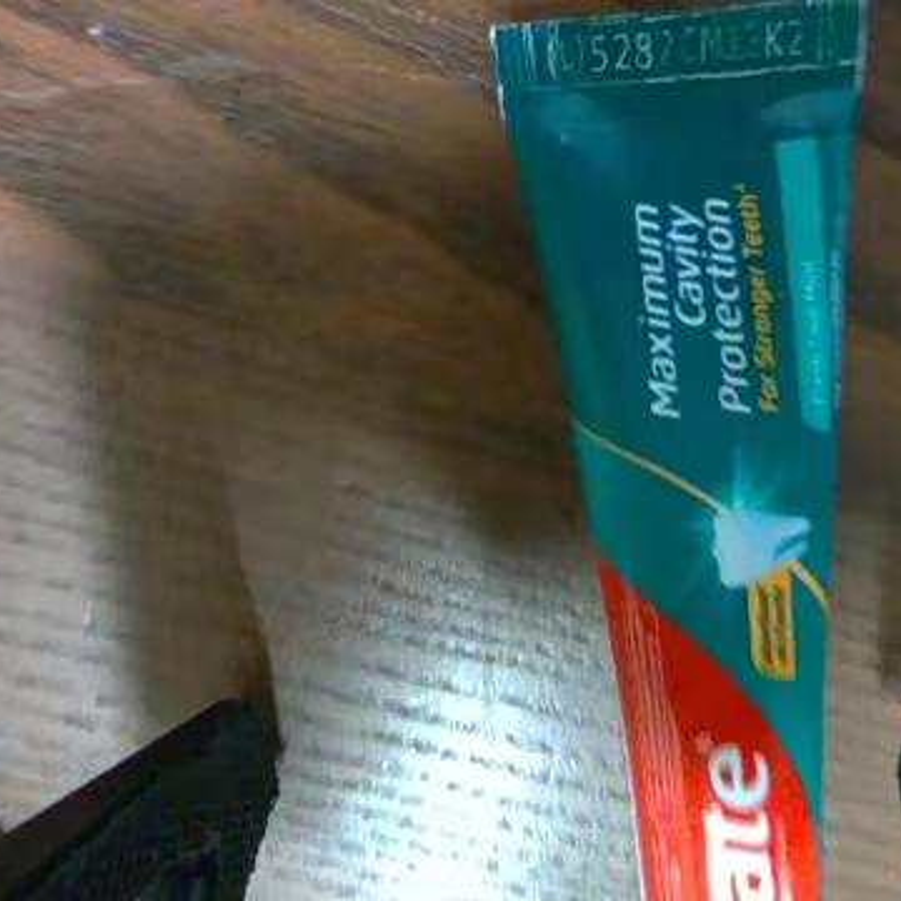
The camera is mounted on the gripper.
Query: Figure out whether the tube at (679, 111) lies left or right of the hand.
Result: The answer is right.
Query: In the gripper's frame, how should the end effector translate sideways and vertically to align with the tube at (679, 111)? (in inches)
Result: The gripper should go 0.4 in to the right and 2.7 in up.
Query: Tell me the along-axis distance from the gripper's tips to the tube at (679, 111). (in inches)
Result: Estimated 0.3 in.
